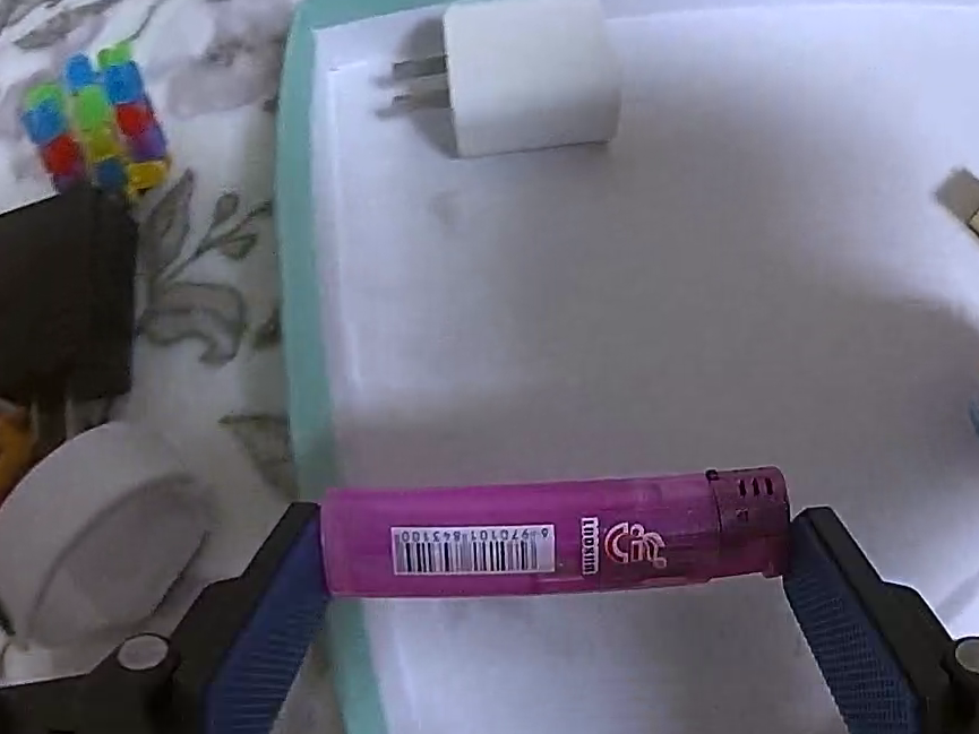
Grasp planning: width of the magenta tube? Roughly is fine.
2 centimetres
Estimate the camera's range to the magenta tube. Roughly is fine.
11 centimetres
